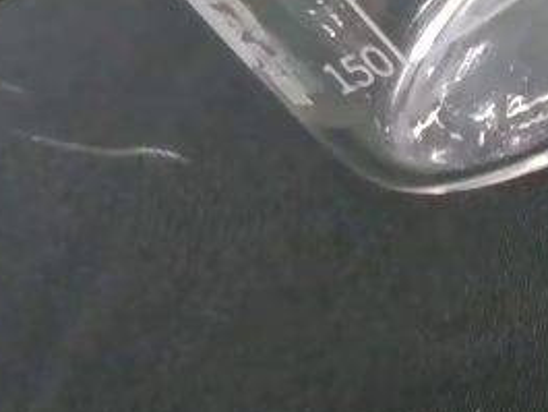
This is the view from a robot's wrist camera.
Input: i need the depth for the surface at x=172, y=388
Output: 21.9 cm
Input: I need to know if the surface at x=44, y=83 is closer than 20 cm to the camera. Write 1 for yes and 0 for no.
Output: 0
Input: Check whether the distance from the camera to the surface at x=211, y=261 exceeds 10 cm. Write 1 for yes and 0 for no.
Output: 1
